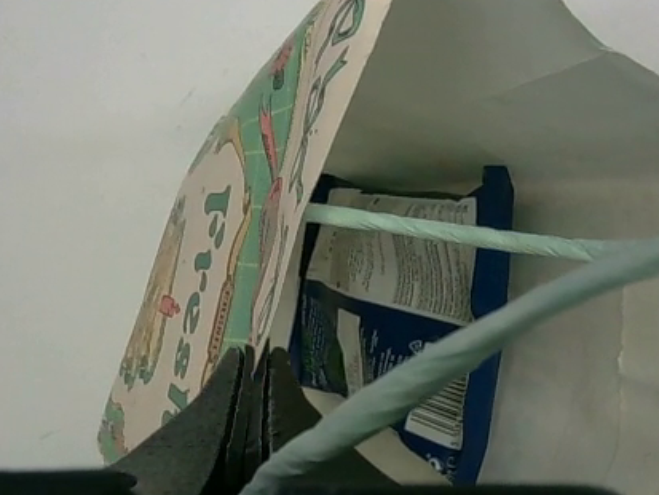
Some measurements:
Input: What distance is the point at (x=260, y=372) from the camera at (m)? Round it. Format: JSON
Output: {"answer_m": 0.13}
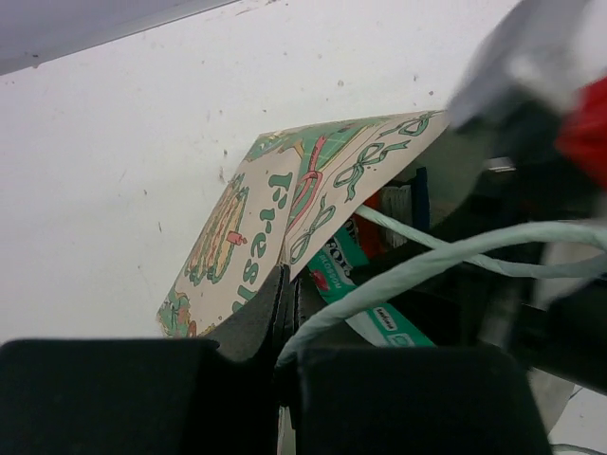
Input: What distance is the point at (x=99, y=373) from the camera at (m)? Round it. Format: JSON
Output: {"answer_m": 0.03}
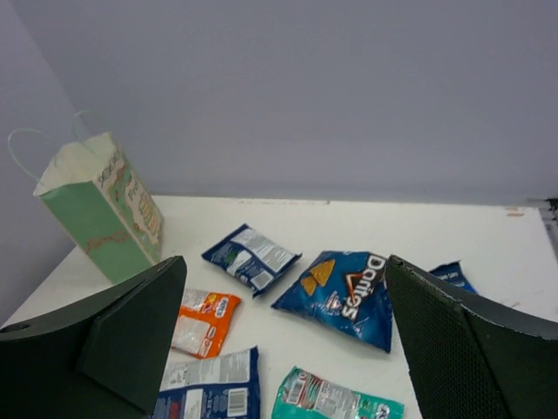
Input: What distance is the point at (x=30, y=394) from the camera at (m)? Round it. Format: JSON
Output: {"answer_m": 0.06}
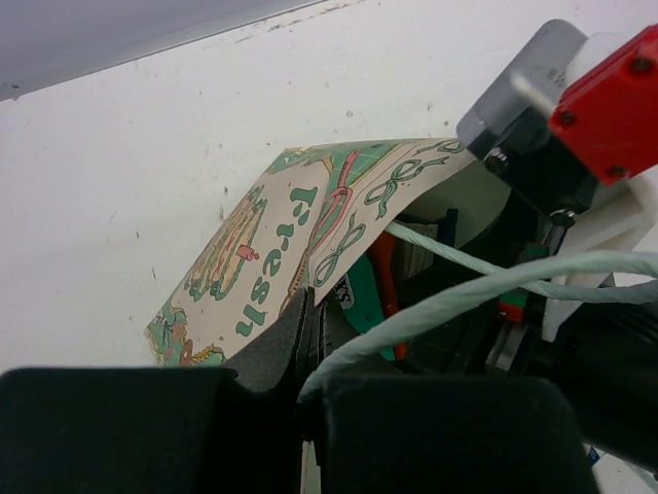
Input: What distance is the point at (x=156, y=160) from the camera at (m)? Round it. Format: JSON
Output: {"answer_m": 0.46}
